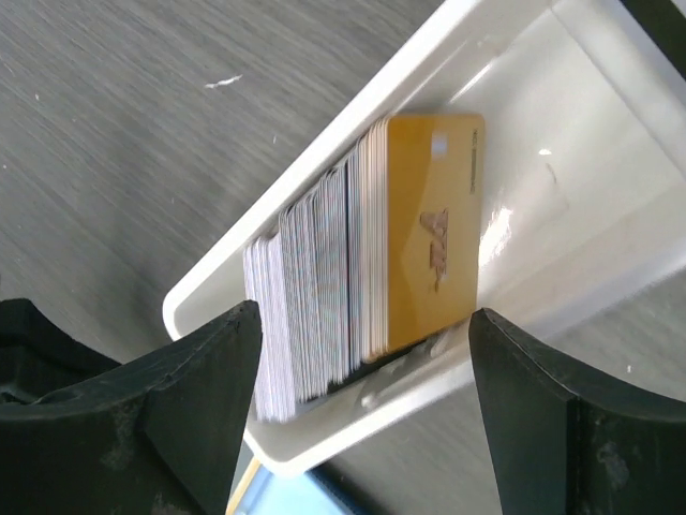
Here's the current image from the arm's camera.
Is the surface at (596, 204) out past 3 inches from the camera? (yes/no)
Yes.
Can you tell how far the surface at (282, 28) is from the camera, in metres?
0.221 metres.
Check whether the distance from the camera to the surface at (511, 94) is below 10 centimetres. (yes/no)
No.
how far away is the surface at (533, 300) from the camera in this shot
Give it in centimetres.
17.8 centimetres.
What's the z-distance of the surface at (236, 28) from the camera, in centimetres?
23.3 centimetres.
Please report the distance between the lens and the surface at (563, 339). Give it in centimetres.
19.6 centimetres.
